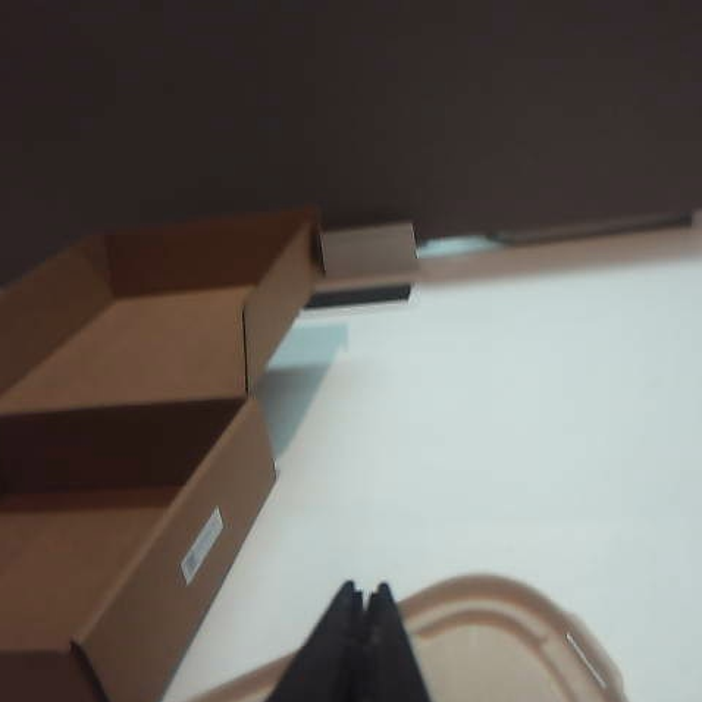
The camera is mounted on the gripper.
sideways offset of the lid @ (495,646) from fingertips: Right 3.5 cm
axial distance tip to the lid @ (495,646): 11.7 cm
